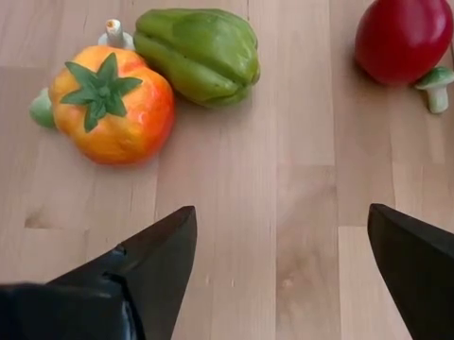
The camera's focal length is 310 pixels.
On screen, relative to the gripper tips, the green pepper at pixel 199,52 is higher.
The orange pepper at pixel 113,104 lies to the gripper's left.
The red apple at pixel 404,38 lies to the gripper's right.
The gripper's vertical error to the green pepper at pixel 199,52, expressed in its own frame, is 2 inches up.
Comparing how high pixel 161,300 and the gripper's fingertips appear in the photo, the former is lower.
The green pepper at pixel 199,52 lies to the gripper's left.
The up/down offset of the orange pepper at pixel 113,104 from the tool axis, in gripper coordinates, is 1 inch up.
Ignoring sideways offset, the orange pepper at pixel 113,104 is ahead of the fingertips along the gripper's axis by 4 inches.
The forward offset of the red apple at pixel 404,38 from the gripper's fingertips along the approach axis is 6 inches.
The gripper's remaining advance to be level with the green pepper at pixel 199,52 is 5 inches.
